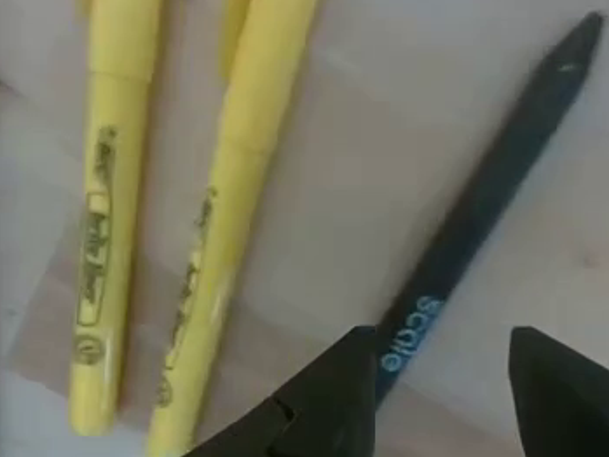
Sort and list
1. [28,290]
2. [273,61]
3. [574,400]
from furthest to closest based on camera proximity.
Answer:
[28,290] → [273,61] → [574,400]

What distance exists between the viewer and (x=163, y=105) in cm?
11.8

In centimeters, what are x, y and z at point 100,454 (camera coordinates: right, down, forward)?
(-4.6, 5.2, 13.5)

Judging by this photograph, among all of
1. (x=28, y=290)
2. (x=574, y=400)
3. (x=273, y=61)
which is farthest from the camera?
(x=28, y=290)

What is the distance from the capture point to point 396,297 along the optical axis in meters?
0.12

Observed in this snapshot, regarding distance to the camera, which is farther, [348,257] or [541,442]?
[348,257]

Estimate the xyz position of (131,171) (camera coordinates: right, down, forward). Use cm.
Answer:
(-3.2, -1.1, 11.4)

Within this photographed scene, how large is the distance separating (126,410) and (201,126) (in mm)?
66

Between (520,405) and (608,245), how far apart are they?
0.04 m

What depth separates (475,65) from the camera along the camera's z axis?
0.359 ft

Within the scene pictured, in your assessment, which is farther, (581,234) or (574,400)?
(581,234)

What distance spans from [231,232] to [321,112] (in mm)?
30

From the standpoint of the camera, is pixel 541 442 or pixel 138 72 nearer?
pixel 541 442

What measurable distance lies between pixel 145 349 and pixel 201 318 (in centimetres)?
2.0

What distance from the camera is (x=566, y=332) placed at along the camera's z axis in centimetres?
11.7

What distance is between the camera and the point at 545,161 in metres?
0.11

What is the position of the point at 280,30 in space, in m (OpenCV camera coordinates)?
(-0.004, -0.035, 0.103)

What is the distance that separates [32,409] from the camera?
135 mm

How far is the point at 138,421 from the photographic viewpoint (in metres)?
0.13

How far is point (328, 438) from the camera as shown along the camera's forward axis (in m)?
0.06

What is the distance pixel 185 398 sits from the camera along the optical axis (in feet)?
0.40

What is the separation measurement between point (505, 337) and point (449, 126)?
4.7 centimetres

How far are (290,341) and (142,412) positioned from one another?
1.48 inches
